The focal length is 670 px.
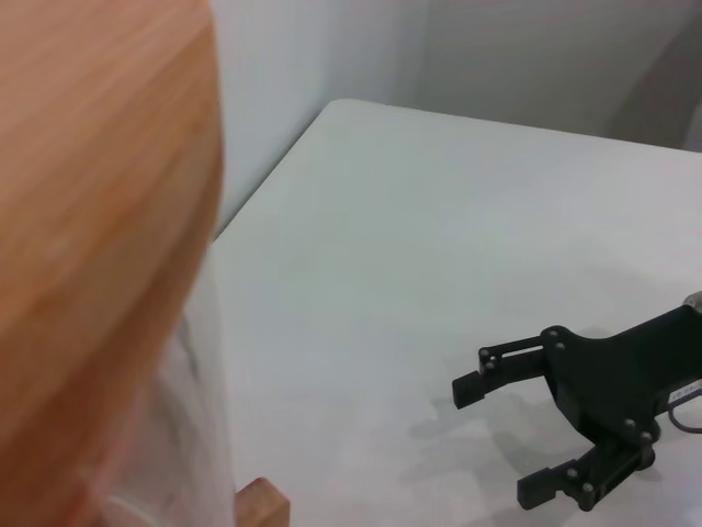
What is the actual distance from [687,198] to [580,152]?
116 mm

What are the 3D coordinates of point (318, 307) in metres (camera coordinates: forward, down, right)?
(0.503, 0.032, -0.019)

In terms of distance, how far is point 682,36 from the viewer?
1078 mm

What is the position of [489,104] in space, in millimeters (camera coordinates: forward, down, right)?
(1231, -296, 268)

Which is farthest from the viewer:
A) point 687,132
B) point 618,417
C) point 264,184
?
point 687,132

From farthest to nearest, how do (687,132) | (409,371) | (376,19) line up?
(687,132) > (376,19) > (409,371)

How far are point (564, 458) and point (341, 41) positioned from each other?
55.5 centimetres

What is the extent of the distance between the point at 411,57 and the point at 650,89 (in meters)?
0.41

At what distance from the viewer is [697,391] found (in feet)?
1.08

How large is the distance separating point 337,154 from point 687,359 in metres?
0.43

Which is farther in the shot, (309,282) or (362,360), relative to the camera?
(309,282)

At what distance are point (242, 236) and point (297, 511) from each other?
0.872 ft

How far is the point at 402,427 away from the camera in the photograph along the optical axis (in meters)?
0.42

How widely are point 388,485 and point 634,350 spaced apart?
153 mm

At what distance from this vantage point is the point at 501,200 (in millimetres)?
627

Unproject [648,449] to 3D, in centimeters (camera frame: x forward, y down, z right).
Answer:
(29.8, 8.1, 13.4)

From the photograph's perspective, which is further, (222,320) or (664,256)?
(664,256)

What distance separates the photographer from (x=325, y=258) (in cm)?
55.2

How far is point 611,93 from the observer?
116.5cm

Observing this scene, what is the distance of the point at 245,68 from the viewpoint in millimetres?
568

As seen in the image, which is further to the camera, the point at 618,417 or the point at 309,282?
the point at 309,282

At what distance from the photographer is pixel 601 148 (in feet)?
2.33

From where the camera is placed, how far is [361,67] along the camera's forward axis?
2.878 ft
